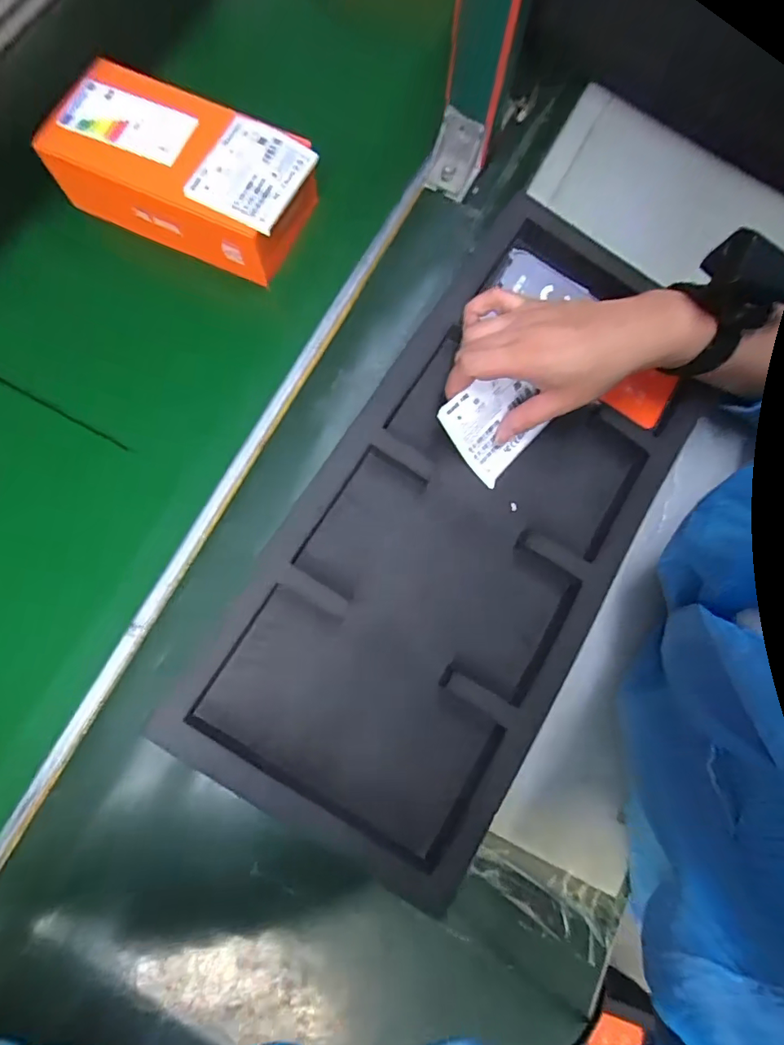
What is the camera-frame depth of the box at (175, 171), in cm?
41.3
